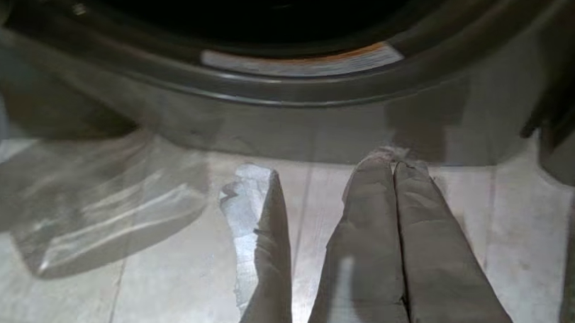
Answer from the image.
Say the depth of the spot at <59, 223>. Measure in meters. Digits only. 0.987
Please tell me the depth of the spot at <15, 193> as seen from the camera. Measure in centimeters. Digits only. 103.7
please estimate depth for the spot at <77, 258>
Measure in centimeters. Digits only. 95.4
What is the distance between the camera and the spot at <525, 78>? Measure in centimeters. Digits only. 46.6
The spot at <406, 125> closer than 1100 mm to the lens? yes
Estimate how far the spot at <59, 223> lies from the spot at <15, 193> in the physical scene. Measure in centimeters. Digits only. 13.0
